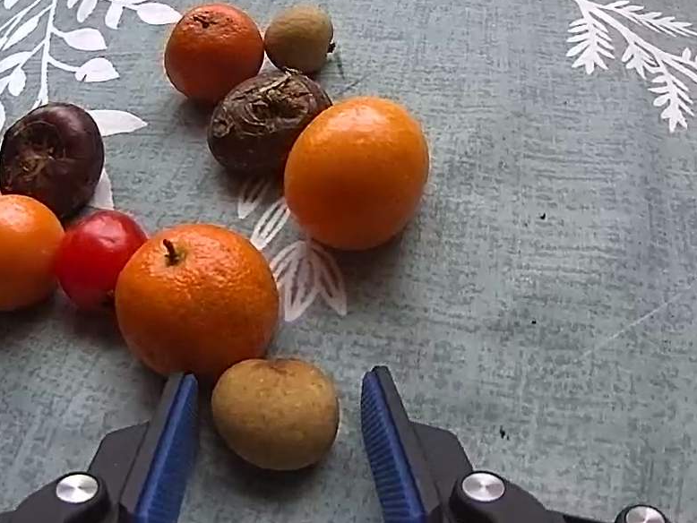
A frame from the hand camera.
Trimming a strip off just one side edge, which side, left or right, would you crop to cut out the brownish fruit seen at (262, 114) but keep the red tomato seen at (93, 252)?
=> right
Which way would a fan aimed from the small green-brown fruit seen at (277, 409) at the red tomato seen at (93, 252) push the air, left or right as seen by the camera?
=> left
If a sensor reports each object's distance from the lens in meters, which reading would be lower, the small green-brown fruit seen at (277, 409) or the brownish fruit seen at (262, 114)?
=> the small green-brown fruit
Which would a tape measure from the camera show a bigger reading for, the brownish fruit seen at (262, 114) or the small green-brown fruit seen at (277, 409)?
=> the brownish fruit
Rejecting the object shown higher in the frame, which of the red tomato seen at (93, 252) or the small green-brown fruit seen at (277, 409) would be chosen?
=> the small green-brown fruit
